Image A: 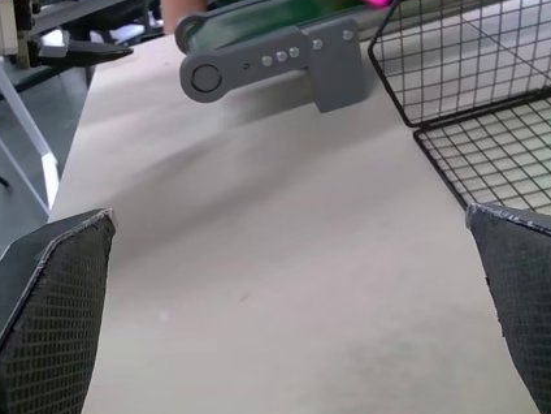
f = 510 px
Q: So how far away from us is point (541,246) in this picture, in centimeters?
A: About 8.0 centimetres from the camera.
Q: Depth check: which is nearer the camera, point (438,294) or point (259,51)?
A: It looks like point (438,294) is nearer.
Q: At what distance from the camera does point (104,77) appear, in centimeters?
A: About 62.4 centimetres from the camera.
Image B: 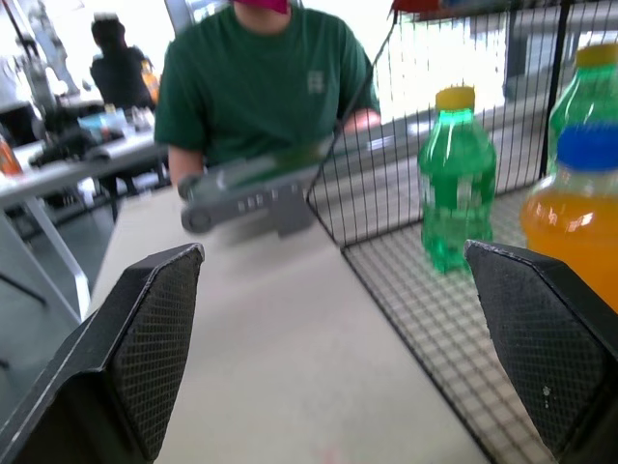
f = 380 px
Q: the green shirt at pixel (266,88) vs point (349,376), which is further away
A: The green shirt at pixel (266,88) is further away.
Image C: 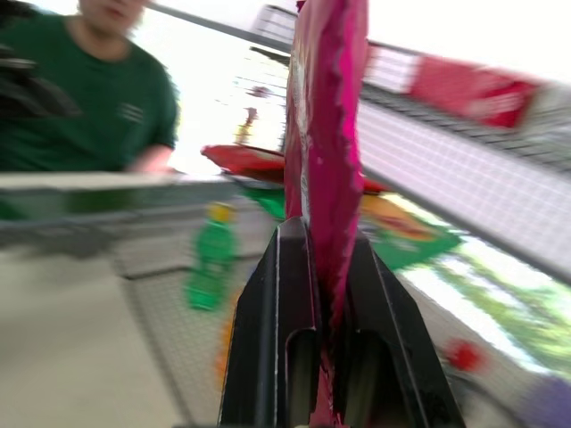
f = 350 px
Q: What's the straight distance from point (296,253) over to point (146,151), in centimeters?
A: About 94.1 centimetres apart.
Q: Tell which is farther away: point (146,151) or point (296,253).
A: Point (146,151) is the more distant one.
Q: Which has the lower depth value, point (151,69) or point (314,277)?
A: Point (314,277) is closest.
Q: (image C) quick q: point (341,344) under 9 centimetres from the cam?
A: Yes
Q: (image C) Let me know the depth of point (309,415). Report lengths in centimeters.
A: 6.4 centimetres.
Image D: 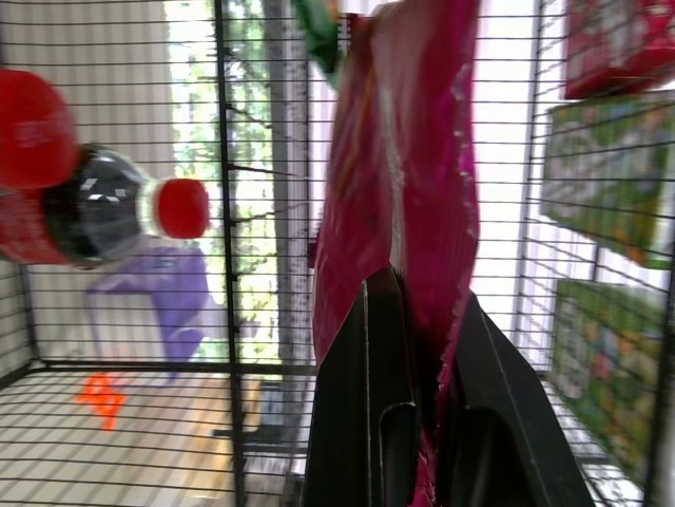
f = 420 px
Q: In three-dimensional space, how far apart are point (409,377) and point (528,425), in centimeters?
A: They're about 1.9 centimetres apart.
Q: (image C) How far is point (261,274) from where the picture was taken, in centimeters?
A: It's 6.9 centimetres away.
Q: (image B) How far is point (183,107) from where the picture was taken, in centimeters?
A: It's 80.5 centimetres away.
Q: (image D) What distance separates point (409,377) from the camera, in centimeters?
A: Its depth is about 6.2 centimetres.
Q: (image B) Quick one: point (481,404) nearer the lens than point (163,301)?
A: No
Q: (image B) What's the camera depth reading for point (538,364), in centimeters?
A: That's 7.2 centimetres.
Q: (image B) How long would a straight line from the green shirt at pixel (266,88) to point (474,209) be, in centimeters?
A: That's roughly 62.7 centimetres.
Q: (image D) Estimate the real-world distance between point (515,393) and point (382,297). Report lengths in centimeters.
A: Estimated: 2.6 centimetres.
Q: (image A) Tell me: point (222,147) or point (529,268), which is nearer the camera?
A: It's point (529,268).
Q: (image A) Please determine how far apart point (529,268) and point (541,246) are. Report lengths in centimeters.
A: approx 0.5 centimetres
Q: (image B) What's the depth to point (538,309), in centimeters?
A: Close to 7.2 centimetres.
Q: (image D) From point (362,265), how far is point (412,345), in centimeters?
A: Somewhere around 5.9 centimetres.
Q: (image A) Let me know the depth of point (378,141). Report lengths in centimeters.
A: About 37.4 centimetres from the camera.
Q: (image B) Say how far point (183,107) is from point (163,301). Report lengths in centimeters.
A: Looks like 81.1 centimetres.
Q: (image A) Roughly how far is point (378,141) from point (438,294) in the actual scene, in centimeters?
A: I'd say 14.3 centimetres.
